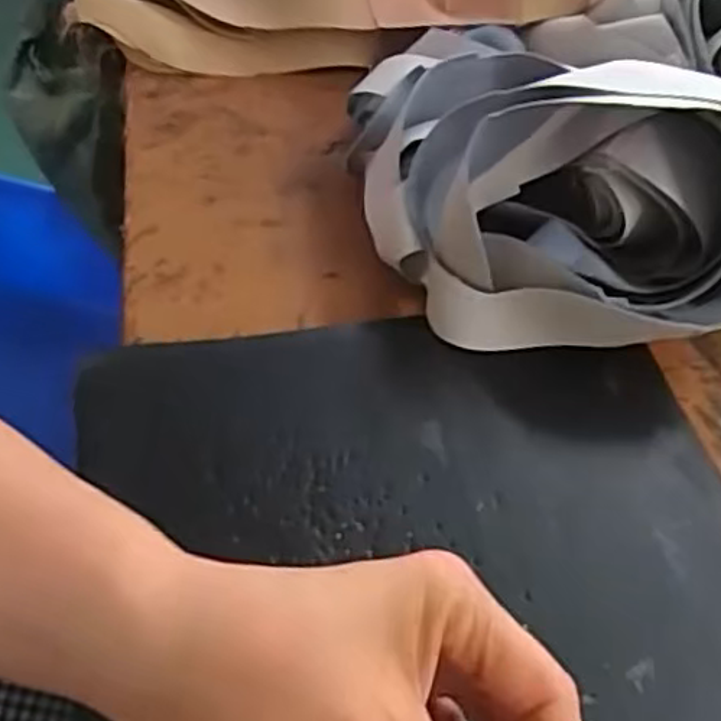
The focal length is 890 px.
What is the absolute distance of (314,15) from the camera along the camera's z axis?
659 millimetres

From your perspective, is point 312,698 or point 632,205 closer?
point 312,698

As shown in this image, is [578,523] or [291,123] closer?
[578,523]

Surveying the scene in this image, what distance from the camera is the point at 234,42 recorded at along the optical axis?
0.673 meters

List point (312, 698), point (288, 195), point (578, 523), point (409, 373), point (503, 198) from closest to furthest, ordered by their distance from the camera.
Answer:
1. point (312, 698)
2. point (578, 523)
3. point (409, 373)
4. point (503, 198)
5. point (288, 195)

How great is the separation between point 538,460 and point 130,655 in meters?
0.252

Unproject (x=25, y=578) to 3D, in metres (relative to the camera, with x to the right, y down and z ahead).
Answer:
(-0.105, 0.066, 0.295)

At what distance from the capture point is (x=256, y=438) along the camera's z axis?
1.499 feet

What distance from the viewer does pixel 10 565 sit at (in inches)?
11.73

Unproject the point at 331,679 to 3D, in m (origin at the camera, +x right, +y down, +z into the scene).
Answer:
(-0.007, 0.083, 0.254)

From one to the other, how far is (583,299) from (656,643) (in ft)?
0.536

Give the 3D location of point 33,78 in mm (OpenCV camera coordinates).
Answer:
(-359, -309, 944)

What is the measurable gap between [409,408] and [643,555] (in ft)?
0.434

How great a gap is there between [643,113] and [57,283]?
0.946m

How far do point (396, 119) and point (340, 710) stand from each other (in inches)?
15.71

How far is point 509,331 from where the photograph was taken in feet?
1.611

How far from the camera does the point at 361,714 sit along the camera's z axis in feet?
0.825

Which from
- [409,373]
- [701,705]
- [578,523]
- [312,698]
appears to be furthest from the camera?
[409,373]

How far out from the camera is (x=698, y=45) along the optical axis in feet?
1.904

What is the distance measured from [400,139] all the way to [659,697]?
0.340m

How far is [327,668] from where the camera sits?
25.4 cm

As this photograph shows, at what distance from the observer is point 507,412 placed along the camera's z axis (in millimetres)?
483

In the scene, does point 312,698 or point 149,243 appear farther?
point 149,243
